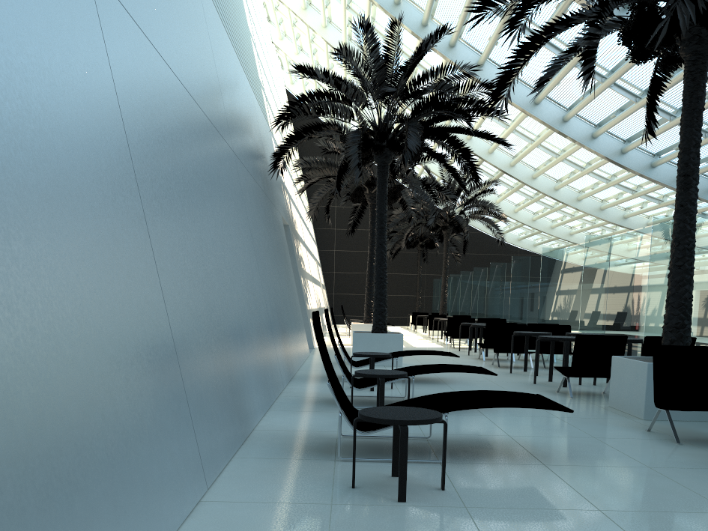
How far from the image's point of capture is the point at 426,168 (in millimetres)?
27106

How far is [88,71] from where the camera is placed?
3701 millimetres

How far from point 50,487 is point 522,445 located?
4.43m

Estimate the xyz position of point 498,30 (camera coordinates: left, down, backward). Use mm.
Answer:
(-3532, -5643, -17294)

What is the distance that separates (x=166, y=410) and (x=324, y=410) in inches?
153

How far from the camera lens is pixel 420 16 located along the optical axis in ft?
65.0

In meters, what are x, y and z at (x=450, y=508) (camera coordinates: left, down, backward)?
(-0.59, 1.46, -3.76)

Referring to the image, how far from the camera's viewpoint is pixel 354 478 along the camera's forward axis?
4151mm

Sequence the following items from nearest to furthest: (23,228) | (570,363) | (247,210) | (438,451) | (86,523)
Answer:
(86,523)
(23,228)
(438,451)
(247,210)
(570,363)

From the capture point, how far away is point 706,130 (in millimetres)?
16663

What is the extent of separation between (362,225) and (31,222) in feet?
118

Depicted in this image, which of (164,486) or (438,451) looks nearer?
(164,486)

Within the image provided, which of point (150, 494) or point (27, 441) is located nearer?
point (27, 441)

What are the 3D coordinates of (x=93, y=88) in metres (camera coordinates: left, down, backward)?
(1.40, -0.93, -3.72)

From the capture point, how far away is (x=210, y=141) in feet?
24.1

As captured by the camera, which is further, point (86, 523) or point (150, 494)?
point (150, 494)

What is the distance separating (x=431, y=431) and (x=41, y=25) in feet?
15.0

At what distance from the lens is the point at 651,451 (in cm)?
554

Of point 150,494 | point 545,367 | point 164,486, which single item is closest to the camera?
point 150,494

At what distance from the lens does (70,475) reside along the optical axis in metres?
2.29

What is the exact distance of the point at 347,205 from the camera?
126 ft

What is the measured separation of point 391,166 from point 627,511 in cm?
1251

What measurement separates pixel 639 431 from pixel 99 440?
18.3ft
